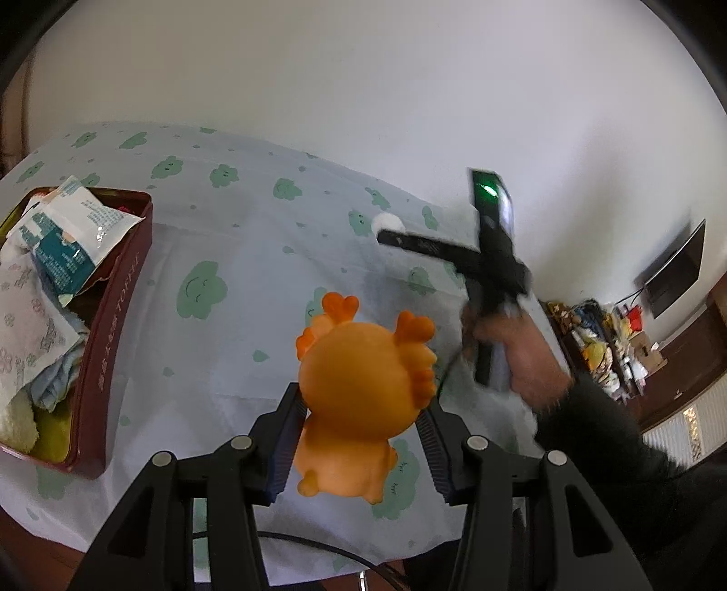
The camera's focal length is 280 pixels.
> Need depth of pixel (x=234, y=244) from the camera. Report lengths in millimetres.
The camera is 270 millimetres from pixel (x=234, y=244).
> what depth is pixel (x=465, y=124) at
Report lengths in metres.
Roughly 0.434 metres from the viewpoint.
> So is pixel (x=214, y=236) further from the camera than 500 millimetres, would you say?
no
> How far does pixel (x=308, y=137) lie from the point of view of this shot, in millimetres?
Looks like 446 millimetres.
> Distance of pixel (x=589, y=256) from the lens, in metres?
About 0.757 metres.
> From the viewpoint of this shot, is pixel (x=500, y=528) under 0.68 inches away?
no
